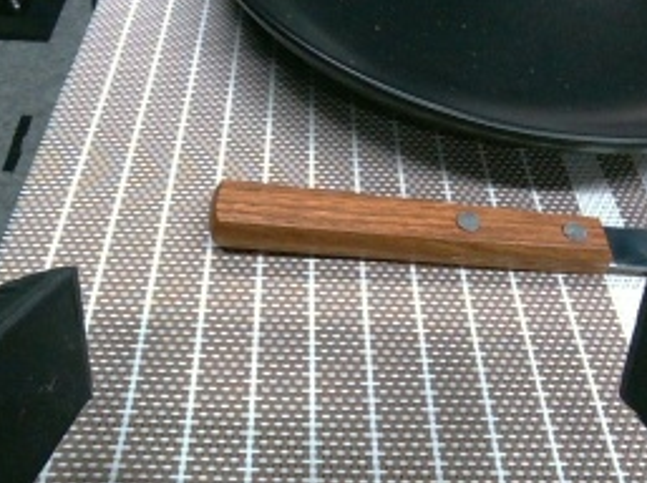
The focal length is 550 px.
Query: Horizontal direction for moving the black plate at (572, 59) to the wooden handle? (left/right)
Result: left
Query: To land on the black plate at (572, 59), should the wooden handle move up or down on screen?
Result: up
